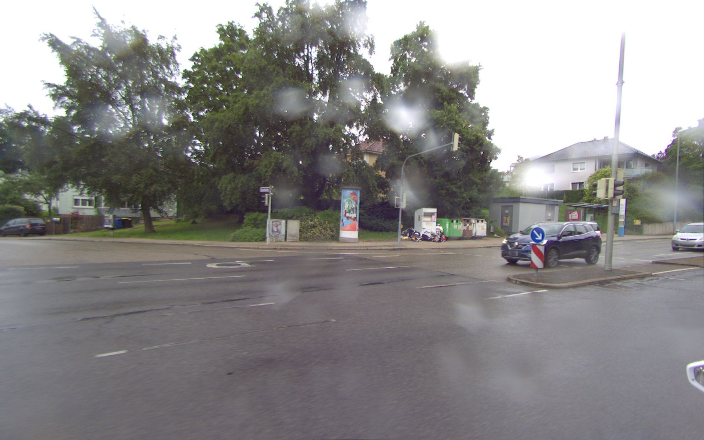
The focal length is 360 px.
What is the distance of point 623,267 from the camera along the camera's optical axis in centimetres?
1172

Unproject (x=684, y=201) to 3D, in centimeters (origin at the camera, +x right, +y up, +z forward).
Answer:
(3567, 219, 3913)

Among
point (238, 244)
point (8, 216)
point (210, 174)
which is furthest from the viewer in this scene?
point (8, 216)

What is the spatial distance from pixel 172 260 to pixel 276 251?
5059mm

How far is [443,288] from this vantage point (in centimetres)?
829

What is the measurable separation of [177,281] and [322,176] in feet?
64.3

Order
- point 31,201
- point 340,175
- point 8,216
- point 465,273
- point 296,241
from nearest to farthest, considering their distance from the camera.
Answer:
point 465,273
point 296,241
point 340,175
point 8,216
point 31,201

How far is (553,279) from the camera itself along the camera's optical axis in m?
9.18

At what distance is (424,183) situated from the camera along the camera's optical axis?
33.0 metres

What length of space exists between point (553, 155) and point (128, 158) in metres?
56.4

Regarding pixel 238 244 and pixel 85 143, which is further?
pixel 85 143

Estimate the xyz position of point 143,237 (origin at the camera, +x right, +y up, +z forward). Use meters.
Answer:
(-14.61, -0.99, 24.98)

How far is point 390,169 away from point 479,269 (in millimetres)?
17314

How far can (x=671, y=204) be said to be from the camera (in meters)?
38.8

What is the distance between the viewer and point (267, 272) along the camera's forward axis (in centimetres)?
1035

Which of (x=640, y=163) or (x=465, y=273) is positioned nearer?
(x=465, y=273)

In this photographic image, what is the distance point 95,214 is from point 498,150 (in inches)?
1585

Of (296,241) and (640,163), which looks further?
(640,163)

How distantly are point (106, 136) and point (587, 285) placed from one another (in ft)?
102

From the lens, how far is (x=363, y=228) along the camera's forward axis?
30.5 m

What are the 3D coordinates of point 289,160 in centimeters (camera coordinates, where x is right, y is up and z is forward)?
(-406, 373, 2263)

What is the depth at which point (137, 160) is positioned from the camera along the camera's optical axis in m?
27.2

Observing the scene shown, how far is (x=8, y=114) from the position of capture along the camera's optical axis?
23.2 metres
